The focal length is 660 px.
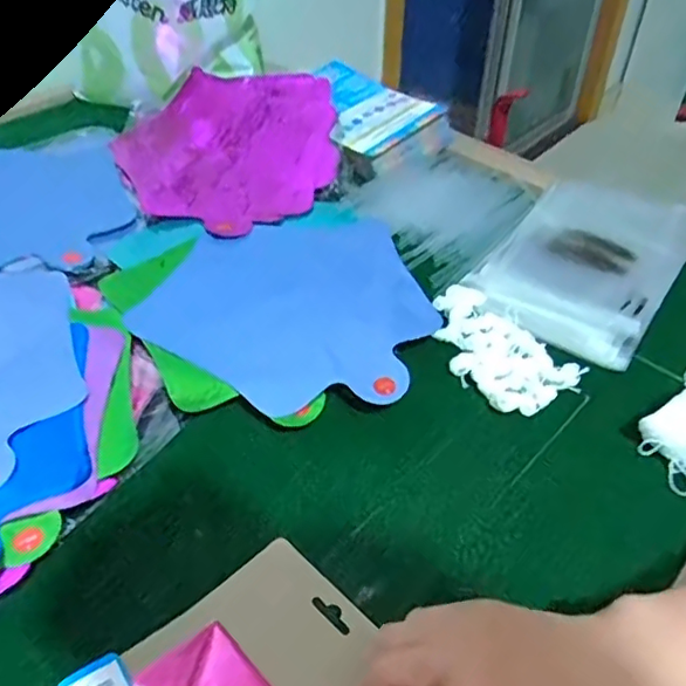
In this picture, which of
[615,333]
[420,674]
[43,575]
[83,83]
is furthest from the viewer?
[83,83]

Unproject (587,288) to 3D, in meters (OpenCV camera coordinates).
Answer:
(0.210, -0.047, 0.570)

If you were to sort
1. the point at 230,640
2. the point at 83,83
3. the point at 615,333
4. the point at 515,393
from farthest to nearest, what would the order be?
the point at 83,83 → the point at 615,333 → the point at 515,393 → the point at 230,640

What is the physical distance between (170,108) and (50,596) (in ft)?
2.062

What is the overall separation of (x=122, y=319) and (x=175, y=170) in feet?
0.820

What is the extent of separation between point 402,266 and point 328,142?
0.227 metres

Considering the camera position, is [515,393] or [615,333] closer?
[515,393]

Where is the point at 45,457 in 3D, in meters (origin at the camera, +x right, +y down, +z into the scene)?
(-0.185, 0.071, 0.412)

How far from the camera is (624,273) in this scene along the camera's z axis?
1.908 feet

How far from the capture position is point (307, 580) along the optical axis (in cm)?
38.1

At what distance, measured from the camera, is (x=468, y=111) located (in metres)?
2.644

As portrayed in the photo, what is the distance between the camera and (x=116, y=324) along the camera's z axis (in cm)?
51.7

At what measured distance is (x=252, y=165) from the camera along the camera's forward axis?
695 millimetres

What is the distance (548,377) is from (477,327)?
7.3cm

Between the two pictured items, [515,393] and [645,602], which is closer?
[645,602]

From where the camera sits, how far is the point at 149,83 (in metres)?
0.806

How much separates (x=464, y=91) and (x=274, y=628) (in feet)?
8.370

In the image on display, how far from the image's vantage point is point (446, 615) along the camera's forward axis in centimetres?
31.8

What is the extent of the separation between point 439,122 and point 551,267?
0.252m

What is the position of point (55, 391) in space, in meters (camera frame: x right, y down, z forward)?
(-0.198, 0.033, 0.455)

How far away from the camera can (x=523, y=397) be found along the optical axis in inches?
18.90

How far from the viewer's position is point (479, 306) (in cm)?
55.4
